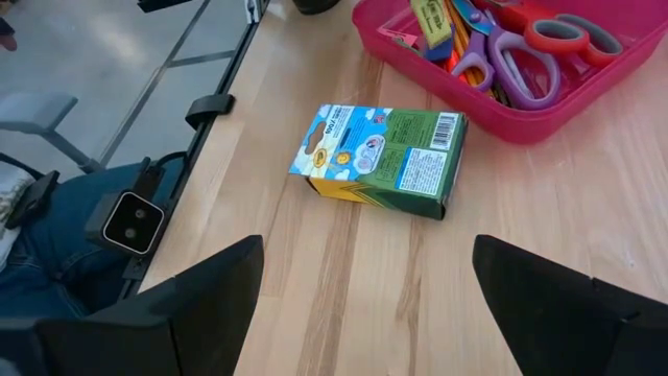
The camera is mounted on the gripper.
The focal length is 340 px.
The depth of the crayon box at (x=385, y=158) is 23.6 centimeters.
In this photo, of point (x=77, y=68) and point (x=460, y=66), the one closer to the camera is point (x=460, y=66).
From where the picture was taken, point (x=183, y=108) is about 192.7 centimeters away.
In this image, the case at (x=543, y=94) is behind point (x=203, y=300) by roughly 16.7 centimeters.
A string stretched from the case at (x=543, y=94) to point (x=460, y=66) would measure 6.4 centimeters.
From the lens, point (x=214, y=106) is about 37.2 centimeters away.
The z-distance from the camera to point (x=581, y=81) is 23.6 centimeters.
